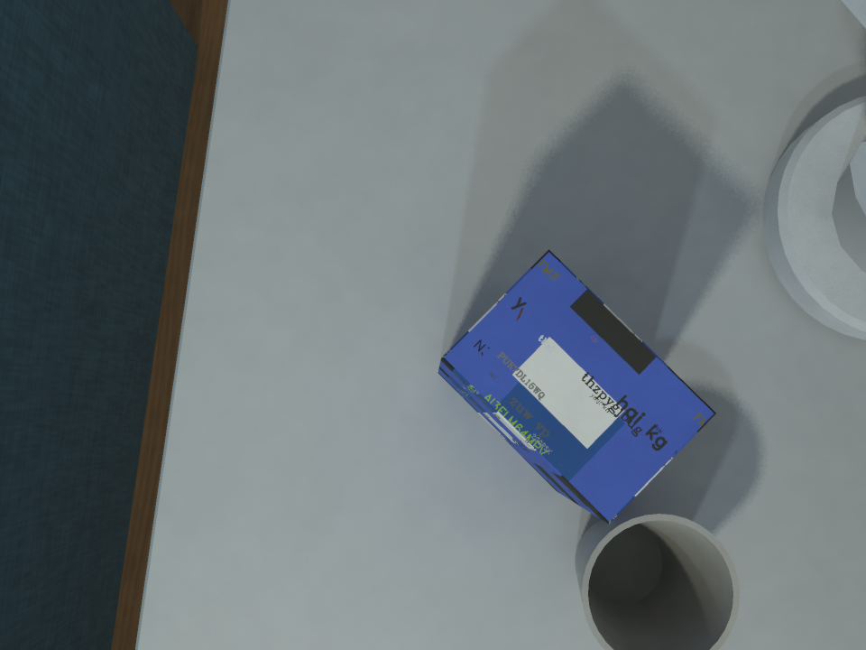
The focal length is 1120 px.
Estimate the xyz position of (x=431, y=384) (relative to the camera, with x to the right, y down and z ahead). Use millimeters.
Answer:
(-1, 34, 637)

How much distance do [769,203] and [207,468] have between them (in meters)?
0.35

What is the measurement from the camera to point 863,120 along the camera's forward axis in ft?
2.02

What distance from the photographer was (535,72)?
65.2 cm

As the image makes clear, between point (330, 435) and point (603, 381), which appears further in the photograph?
point (330, 435)

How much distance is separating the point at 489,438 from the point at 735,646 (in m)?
0.18

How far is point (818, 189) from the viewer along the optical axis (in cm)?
61.1

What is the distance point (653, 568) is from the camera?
626 millimetres

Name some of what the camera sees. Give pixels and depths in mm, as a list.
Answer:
- cup (656,584): 625 mm

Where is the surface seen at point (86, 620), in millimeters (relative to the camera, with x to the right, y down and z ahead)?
(-374, 318, 1204)

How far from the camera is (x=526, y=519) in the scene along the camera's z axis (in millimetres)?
632

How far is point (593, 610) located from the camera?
0.56 metres

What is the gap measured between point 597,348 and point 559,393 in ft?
0.08

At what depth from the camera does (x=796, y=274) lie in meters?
0.61

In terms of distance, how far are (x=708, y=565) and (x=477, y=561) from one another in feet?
0.45

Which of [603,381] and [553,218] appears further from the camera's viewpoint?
[553,218]

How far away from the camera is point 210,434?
63.5cm
